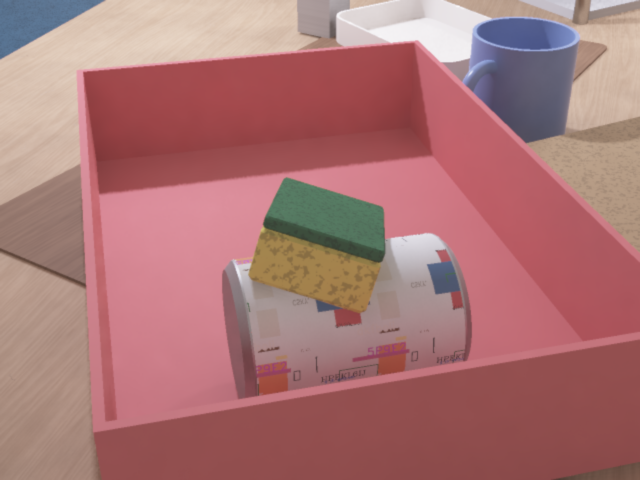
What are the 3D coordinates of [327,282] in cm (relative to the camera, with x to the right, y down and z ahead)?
(0.3, 1.9, 39.9)

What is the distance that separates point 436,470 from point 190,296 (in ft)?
0.66

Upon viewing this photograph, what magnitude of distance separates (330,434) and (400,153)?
14.35 inches

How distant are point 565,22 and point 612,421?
67.6 cm

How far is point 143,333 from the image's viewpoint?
49.3 cm

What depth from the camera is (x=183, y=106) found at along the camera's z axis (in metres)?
0.67

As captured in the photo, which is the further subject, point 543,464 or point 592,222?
point 592,222

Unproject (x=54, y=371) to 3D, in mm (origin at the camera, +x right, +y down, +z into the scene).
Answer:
(-142, 70, 473)

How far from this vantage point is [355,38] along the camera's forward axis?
2.891 ft

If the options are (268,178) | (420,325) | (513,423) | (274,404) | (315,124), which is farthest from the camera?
(315,124)

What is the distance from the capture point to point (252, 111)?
684mm

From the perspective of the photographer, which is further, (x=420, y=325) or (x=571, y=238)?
(x=571, y=238)

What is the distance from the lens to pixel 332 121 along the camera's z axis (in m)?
0.70

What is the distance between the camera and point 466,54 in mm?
872

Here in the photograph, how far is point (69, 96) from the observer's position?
2.616 ft

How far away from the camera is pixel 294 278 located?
0.40 meters

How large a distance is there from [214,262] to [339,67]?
0.695 feet
